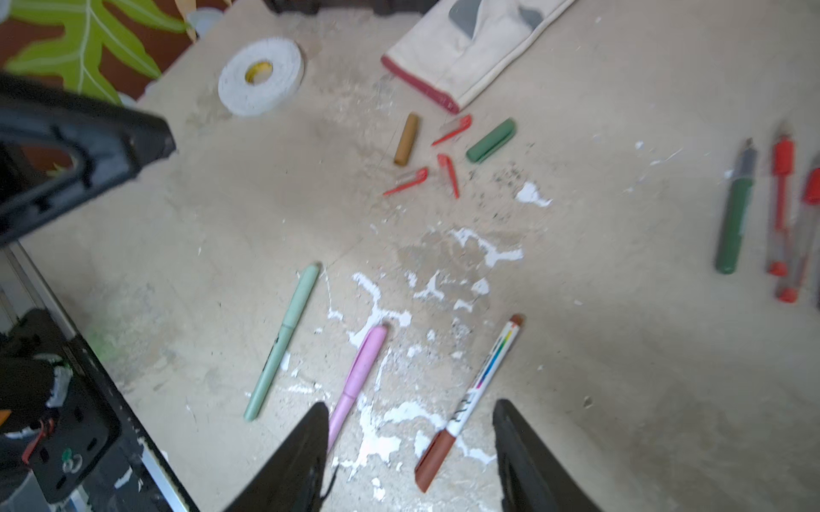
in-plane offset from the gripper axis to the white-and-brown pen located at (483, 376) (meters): right by 0.057; down by 0.091
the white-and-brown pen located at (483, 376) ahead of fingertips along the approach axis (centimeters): 9.9
